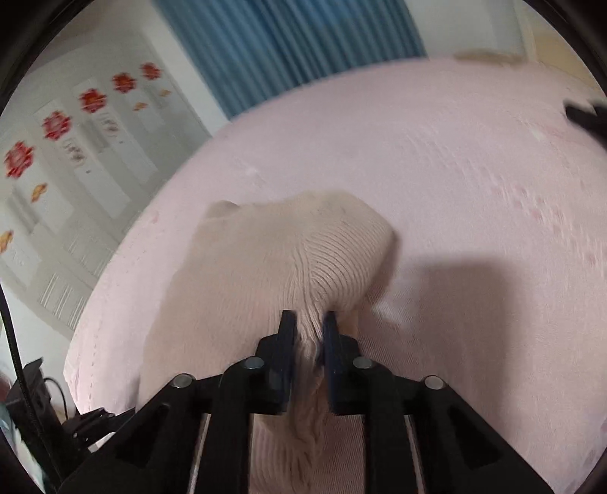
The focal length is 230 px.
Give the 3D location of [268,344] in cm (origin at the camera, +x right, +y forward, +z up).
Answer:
(-1.6, 9.0, -3.5)

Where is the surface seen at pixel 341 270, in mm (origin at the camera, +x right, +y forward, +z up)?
(19, 128, -7)

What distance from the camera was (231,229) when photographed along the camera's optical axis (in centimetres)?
22.3

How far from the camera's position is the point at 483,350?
106 millimetres

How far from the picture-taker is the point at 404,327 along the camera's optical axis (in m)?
0.141

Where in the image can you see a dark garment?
(585, 118)

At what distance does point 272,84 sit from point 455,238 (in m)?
2.067

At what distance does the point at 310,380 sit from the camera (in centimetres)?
9.7

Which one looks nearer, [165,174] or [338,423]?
[338,423]

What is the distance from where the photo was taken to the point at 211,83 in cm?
154.4

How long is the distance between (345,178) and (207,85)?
2.190 meters

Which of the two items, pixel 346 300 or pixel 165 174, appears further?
pixel 165 174

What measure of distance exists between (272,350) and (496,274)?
16.0cm

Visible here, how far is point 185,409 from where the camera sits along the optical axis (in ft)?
0.175

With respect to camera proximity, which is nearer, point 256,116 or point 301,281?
point 301,281

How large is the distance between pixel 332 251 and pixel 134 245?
0.662m

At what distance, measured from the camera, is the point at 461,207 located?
0.582 ft

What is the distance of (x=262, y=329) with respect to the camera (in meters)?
0.121
